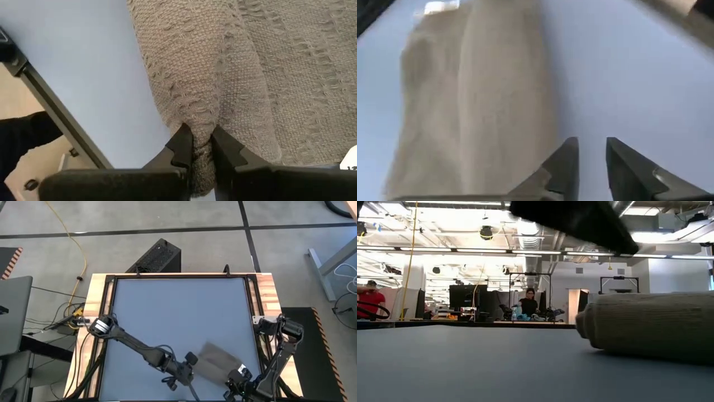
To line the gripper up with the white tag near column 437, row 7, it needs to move 16.9 cm left.
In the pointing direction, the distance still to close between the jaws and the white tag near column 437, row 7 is 19.7 cm.
